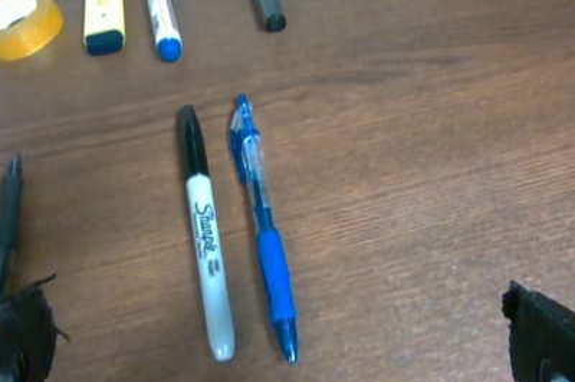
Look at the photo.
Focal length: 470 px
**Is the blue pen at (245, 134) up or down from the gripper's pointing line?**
Down.

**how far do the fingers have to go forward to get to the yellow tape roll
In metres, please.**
0.240 metres.

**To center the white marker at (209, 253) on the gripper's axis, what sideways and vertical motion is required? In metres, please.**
0.034 metres left and 0.061 metres down.

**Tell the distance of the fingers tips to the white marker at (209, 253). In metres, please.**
0.120 metres.

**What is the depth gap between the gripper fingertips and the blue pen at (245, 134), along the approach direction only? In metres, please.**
0.158 metres.

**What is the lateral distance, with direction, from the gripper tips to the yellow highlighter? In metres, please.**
0.122 metres left.

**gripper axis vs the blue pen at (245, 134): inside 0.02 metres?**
No.

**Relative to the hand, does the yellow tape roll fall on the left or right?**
Left.

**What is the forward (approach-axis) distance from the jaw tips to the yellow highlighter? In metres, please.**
0.248 metres.

